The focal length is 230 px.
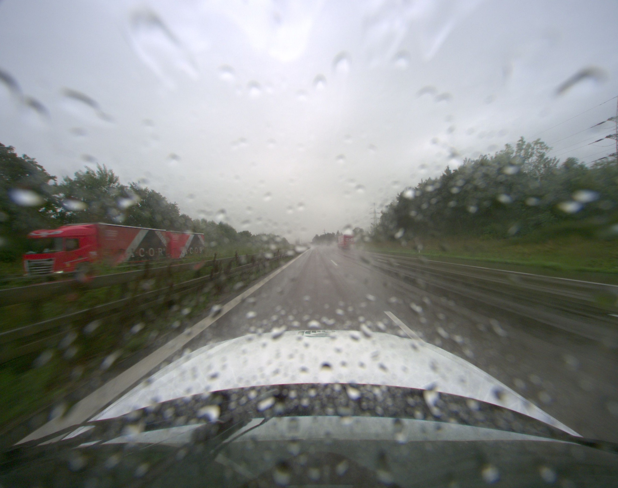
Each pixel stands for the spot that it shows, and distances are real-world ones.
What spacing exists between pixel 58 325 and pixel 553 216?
27.9 m

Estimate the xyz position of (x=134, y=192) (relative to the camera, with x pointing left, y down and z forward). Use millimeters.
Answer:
(31794, -8741, 41142)

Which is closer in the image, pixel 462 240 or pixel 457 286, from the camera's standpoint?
pixel 457 286

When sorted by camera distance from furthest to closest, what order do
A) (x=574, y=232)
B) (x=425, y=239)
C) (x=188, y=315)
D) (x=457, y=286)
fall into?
(x=425, y=239) > (x=574, y=232) > (x=457, y=286) > (x=188, y=315)

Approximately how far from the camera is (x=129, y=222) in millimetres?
38527

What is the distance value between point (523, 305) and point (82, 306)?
8.97 m

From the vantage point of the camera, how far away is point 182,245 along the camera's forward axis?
27927 millimetres

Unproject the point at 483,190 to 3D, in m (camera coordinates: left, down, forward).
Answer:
(-18.82, -5.72, 25.61)

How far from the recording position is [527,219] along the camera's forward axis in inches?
878

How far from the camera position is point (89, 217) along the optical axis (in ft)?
101

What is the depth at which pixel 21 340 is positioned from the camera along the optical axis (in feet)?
8.34

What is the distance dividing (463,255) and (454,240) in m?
6.33

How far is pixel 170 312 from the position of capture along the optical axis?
5051 millimetres

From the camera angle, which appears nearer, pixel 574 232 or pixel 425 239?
pixel 574 232

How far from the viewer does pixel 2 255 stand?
20.7 m

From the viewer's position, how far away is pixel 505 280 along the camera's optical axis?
9.13 m

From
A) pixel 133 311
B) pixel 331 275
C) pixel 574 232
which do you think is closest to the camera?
pixel 133 311

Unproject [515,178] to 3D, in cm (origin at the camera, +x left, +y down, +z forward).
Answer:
(-1989, -619, 2276)

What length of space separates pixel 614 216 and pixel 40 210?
1967 inches

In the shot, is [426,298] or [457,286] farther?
[457,286]

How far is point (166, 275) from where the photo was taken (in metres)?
4.91

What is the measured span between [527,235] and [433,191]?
18974 millimetres

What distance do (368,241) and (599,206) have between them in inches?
1586
